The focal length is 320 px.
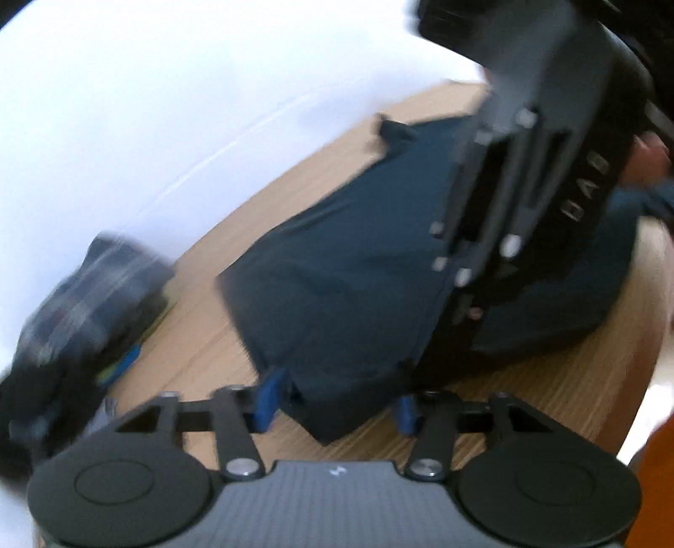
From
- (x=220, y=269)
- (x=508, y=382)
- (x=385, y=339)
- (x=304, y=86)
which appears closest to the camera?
(x=508, y=382)

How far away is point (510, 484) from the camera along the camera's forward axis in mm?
49

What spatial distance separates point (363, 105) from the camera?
2.767 feet

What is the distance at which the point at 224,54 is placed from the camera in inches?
23.18

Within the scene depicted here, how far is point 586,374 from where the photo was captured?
15.8cm

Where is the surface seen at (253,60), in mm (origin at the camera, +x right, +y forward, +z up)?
(-221, 636, 634)

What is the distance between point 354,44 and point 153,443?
3.546 feet

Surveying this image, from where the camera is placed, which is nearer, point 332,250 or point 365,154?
point 332,250

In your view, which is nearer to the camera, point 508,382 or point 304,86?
point 508,382

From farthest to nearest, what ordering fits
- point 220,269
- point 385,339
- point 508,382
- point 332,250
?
point 220,269, point 332,250, point 385,339, point 508,382

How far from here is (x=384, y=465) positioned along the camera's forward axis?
6.1 centimetres

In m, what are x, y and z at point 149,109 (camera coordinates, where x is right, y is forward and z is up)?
(-0.456, 0.559, 0.463)

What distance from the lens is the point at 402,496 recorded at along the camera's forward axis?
0.05 meters

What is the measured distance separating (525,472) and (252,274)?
0.43 meters

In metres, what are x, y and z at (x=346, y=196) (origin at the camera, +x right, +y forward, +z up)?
(0.015, 0.482, 0.164)

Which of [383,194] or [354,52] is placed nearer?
[383,194]

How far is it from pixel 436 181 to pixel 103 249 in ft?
2.21

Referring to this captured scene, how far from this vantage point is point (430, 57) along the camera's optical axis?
887 mm

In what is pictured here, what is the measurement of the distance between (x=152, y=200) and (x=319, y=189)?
0.43 meters

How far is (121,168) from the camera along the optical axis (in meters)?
0.58

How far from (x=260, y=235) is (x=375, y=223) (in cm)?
25.1

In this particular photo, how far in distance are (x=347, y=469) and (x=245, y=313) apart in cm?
35.3

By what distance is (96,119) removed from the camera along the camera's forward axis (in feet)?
1.62
